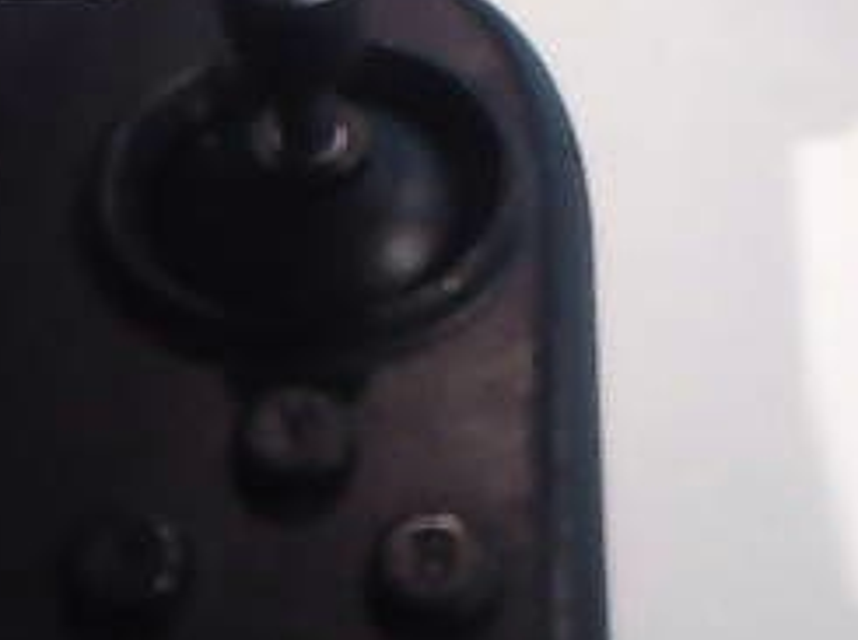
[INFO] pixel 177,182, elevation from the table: 45 mm
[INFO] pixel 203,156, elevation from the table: 45 mm
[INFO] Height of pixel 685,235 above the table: 0 mm
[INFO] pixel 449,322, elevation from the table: 45 mm
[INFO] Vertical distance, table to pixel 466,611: 48 mm
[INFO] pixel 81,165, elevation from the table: 41 mm
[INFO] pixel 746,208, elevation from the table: 0 mm
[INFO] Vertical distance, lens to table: 127 mm
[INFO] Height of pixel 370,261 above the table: 46 mm
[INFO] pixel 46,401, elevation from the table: 44 mm
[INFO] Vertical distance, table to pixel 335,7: 60 mm
